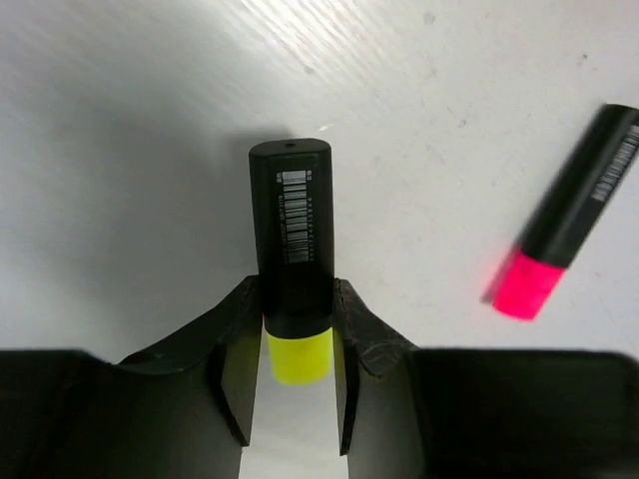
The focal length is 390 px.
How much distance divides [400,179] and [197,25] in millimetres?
89

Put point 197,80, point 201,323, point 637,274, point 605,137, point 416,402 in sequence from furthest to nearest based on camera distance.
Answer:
point 637,274 > point 605,137 > point 197,80 > point 201,323 > point 416,402

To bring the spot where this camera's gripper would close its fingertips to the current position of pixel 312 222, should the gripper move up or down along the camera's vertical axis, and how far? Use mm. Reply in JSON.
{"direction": "up", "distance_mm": 23}

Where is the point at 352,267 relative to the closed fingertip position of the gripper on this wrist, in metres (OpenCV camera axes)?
(0.023, -0.006, 0.021)

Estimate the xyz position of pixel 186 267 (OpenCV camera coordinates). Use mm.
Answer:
(-48, 9, 149)

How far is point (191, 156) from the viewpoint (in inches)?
5.09

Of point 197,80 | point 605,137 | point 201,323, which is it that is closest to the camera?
point 201,323

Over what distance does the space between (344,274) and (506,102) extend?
0.094 metres

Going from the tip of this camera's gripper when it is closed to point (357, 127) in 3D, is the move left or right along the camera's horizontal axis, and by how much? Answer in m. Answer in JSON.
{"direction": "right", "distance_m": 0.022}

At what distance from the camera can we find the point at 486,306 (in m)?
0.208

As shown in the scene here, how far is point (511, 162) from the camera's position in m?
0.165

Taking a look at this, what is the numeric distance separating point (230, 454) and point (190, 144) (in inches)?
3.62

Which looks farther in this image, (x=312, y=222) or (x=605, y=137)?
(x=605, y=137)

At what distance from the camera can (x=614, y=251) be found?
214mm

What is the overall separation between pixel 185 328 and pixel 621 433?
3.33 inches

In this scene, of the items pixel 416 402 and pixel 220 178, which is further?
pixel 220 178

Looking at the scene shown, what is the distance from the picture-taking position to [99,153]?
121 mm

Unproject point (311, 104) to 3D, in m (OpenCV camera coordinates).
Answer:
(0.000, -0.047, 0.131)

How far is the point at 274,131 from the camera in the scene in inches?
5.21

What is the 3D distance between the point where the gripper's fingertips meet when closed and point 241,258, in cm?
2.5

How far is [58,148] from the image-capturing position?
0.386ft

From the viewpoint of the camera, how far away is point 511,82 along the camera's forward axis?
147 millimetres

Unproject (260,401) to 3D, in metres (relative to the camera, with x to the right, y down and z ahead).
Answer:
(-0.026, 0.080, 0.198)

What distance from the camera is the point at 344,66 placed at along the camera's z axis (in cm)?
12.8

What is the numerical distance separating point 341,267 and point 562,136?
0.360 feet

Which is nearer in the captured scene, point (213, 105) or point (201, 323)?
point (201, 323)

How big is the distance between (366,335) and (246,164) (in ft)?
0.249
